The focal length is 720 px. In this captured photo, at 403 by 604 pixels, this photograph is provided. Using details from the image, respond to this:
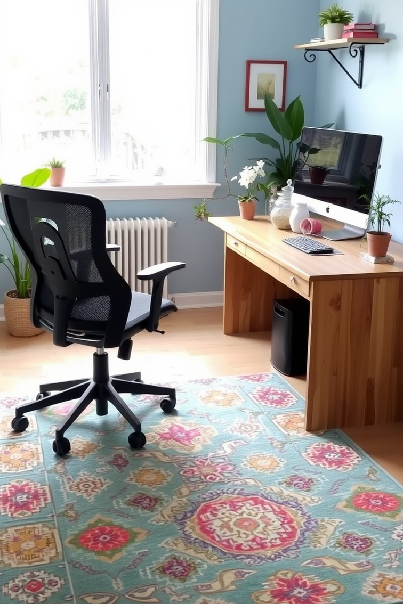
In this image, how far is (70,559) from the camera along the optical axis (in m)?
2.18

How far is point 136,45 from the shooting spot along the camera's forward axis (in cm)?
418

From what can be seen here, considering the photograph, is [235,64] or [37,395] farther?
[235,64]

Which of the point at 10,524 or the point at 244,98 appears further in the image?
the point at 244,98

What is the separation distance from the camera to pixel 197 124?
4400 millimetres

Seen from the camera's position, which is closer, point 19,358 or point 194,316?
point 19,358

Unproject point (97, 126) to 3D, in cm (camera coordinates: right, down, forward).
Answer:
(-61, -104, 423)

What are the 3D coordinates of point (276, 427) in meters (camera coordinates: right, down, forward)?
(0.31, 0.52, 3.04)

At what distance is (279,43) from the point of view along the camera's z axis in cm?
433

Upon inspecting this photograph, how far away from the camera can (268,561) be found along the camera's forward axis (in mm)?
2189

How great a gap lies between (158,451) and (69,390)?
509 millimetres

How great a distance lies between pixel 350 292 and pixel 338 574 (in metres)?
1.14

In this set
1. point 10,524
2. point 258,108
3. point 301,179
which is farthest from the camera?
point 258,108

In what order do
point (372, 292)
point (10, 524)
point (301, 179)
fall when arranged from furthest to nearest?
1. point (301, 179)
2. point (372, 292)
3. point (10, 524)

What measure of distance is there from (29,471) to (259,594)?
3.37ft

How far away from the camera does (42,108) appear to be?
415 centimetres

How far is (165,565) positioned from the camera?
2.17 m

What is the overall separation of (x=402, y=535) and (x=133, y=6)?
3.22 meters

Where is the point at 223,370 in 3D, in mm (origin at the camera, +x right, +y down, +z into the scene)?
(111, 345, 3642)

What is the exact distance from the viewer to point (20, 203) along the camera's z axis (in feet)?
8.93

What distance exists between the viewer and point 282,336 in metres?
3.56

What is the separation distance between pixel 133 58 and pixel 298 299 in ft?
5.80

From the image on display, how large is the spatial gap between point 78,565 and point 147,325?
1004mm
